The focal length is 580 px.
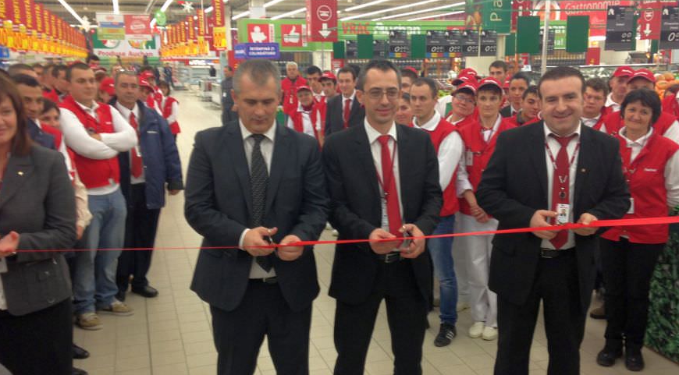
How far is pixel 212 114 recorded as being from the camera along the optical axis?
67.5 ft

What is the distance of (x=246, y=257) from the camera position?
7.46 feet

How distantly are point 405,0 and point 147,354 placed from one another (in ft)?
94.2

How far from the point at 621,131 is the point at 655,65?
9.98 m

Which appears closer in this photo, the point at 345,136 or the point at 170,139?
the point at 345,136

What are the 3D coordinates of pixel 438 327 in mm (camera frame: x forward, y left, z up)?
(4154, -709, -1009)

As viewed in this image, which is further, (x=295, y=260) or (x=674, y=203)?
(x=674, y=203)

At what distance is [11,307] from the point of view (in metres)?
2.31

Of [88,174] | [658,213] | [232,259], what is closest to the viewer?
[232,259]

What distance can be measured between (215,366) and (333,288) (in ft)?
4.97

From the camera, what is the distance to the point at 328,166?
255 cm

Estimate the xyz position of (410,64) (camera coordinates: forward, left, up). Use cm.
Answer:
(1410, -174, 300)

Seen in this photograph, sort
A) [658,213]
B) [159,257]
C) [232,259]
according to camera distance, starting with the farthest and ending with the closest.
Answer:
[159,257], [658,213], [232,259]

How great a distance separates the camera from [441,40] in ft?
36.0

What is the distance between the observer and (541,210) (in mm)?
2451

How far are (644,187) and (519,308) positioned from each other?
4.31 feet

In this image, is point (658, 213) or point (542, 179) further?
point (658, 213)

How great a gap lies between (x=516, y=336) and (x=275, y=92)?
5.09ft

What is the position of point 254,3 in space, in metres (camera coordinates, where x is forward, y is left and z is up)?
(21.23, 3.07, 6.70)

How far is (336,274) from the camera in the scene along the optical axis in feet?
8.44

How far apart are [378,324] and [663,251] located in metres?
1.96

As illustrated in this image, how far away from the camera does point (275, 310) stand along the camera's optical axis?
7.76 feet

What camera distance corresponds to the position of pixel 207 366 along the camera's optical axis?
3.69 m
